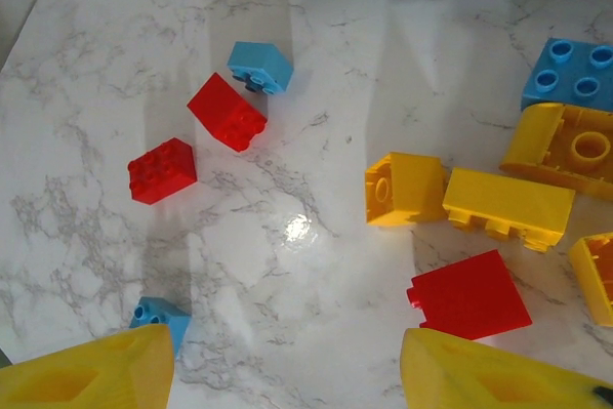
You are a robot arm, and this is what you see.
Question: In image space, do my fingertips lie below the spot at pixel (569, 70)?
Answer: Yes.

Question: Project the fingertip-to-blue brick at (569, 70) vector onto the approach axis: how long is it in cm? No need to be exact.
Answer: 12 cm.

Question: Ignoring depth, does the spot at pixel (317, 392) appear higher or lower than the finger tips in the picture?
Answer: Lower.

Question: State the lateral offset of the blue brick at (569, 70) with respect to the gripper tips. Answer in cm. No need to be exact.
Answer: Right by 13 cm.

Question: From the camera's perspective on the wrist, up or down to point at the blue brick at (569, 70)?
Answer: Up.

